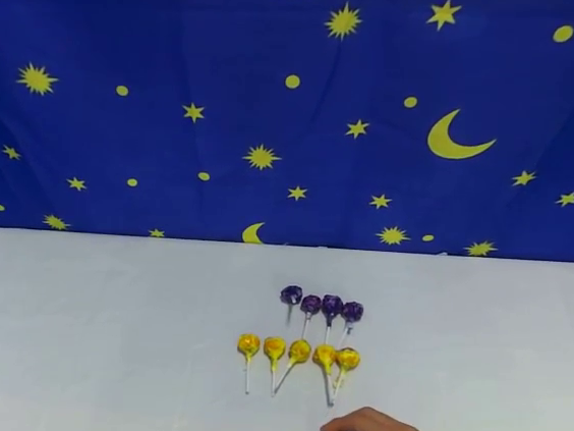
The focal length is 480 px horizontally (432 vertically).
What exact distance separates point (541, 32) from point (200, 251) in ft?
1.594

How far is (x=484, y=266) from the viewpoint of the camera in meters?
0.716

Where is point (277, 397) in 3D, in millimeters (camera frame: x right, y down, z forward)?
(-11, 236, 540)

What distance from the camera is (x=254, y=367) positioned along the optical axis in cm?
56.4

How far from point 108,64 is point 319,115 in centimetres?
23.5

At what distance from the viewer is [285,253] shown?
0.731 metres

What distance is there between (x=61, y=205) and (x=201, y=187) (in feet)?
0.716

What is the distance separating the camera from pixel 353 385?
55.7cm

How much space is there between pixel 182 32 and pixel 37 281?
0.425 metres

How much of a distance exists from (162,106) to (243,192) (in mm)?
166

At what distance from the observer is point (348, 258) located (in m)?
0.724

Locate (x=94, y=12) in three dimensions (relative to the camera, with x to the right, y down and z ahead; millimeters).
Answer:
(-185, -214, 472)

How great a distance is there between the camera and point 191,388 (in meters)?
0.542

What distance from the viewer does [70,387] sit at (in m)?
0.533

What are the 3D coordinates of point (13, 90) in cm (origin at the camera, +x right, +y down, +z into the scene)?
(-30.3, -15.4, 52.3)

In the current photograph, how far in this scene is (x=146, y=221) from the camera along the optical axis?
0.700 meters

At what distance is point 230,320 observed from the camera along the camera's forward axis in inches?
24.24
